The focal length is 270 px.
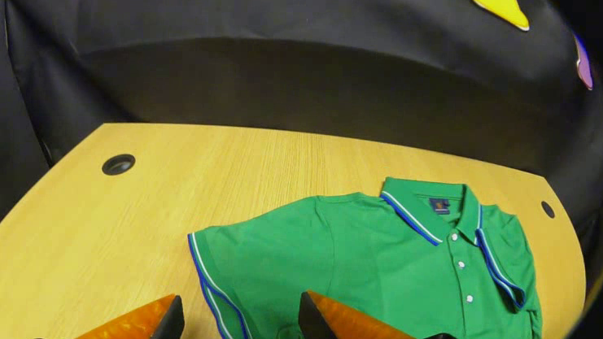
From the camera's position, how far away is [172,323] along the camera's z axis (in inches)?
3.81

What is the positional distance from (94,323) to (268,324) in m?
0.150

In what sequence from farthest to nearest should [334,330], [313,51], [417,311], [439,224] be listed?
[313,51], [439,224], [417,311], [334,330]

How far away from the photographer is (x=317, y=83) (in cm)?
37.4

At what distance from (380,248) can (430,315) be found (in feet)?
0.314

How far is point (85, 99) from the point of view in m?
0.380

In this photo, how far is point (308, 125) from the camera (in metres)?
0.425

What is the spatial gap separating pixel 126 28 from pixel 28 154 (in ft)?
1.411

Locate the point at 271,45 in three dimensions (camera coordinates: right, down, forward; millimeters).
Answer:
(-33, -204, 335)

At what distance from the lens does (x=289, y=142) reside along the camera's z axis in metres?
0.403

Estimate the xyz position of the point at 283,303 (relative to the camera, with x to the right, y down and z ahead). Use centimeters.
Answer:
(-0.9, 12.0, 18.2)

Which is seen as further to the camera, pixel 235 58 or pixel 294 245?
pixel 235 58

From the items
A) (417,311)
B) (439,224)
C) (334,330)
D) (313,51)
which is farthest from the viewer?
(313,51)

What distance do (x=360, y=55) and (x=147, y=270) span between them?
0.401 meters

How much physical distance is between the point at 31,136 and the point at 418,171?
81.5cm

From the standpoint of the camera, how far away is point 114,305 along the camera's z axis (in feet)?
0.485

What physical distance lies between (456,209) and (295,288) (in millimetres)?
251

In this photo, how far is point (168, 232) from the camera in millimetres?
230

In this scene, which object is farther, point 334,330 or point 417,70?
point 417,70

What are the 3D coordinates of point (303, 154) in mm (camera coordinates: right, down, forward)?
(3, -26, 380)

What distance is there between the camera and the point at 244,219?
261 millimetres

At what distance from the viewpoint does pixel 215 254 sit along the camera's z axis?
0.210 m
